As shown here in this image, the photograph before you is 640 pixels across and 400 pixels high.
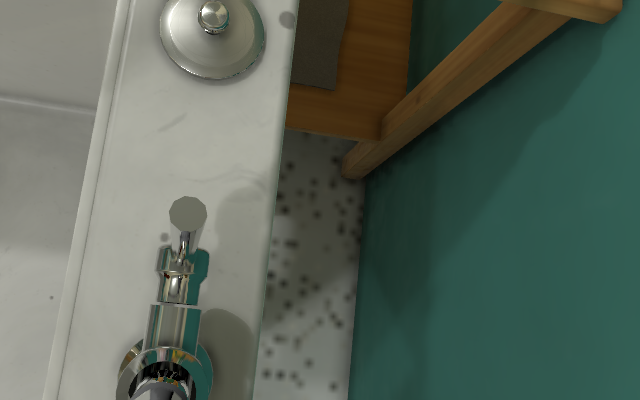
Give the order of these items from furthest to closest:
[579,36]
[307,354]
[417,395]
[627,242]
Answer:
1. [307,354]
2. [417,395]
3. [579,36]
4. [627,242]

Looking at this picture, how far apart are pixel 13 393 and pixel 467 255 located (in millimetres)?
549

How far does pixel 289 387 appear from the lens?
120.4 centimetres

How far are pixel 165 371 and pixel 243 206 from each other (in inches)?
5.46

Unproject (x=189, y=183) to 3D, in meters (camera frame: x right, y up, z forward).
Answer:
(-0.081, 0.010, 0.375)

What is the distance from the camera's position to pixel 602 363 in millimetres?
514

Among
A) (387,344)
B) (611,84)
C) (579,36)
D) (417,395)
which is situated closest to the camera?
(611,84)

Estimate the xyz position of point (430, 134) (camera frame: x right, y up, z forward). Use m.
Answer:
(0.181, 0.107, 0.984)

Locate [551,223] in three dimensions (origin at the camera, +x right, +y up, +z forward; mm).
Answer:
(237, -24, 617)

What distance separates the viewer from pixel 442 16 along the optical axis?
3.305 ft

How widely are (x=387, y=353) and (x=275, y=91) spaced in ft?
2.405

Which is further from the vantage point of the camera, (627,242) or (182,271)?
(627,242)

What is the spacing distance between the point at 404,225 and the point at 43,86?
62.2cm

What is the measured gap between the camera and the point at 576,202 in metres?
0.581

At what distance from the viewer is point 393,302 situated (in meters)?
1.042

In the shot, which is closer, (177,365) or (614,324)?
(177,365)

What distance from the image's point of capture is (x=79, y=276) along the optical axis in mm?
351

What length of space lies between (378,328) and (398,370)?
0.440 ft

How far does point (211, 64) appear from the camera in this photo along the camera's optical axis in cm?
38.5

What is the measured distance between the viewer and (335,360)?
1234 mm

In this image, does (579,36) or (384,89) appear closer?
(579,36)

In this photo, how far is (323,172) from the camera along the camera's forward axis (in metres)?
1.305

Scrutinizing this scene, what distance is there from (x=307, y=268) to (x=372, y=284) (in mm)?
156
